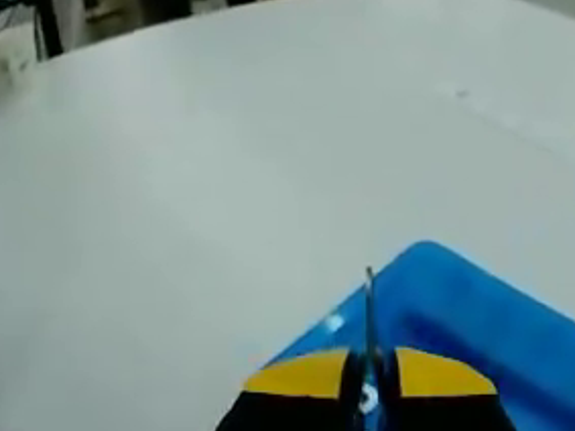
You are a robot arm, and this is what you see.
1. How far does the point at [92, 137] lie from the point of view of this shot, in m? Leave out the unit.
0.397
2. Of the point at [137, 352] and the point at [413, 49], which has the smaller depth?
point at [137, 352]
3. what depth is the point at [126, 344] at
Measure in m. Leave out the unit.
0.231
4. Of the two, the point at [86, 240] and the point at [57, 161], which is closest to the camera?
point at [86, 240]
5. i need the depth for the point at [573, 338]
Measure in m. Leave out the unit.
0.158
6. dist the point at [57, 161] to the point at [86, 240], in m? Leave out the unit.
0.124
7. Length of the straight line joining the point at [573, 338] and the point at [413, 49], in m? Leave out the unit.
0.475
